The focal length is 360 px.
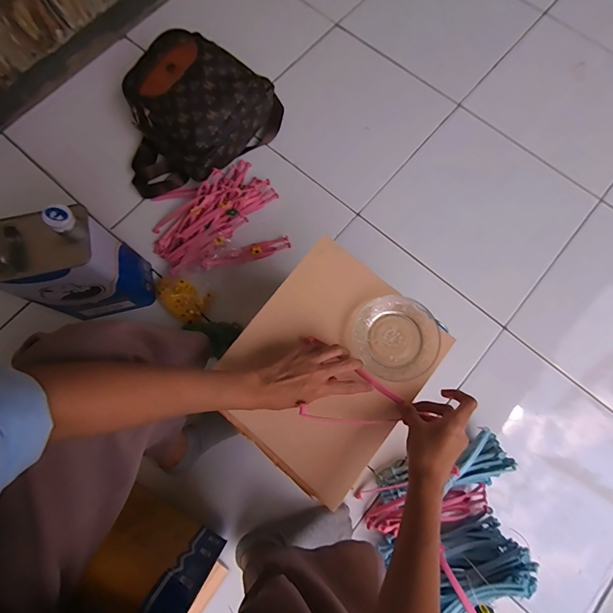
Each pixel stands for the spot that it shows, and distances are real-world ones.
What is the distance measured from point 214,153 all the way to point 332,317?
0.464 meters

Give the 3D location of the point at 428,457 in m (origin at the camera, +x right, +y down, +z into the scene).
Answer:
(0.129, 0.160, 0.379)

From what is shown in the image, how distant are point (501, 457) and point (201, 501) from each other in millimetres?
535

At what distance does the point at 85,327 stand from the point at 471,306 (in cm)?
70.0

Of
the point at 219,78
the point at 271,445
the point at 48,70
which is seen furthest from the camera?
the point at 48,70

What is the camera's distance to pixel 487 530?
0.615m

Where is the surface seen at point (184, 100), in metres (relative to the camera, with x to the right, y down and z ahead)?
(-0.240, -0.405, 0.706)

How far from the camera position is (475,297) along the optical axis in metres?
0.903

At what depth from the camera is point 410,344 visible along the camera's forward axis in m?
0.489

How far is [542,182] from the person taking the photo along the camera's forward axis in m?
0.825

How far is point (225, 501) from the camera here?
25.87 inches

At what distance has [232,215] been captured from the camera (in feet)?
2.479

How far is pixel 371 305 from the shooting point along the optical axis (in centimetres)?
48.7

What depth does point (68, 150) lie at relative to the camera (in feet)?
2.976

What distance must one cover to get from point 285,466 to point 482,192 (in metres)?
0.782

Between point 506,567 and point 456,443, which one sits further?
point 506,567

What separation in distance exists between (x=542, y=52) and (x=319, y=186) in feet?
2.227

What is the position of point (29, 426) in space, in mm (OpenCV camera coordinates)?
(-178, 78, 231)

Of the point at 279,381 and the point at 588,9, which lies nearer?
the point at 279,381

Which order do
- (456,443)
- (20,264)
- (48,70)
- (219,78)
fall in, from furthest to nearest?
1. (48,70)
2. (219,78)
3. (20,264)
4. (456,443)

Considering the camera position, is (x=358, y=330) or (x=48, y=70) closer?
(x=358, y=330)

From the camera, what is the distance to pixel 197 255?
749 millimetres

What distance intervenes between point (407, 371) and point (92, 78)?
102.8cm
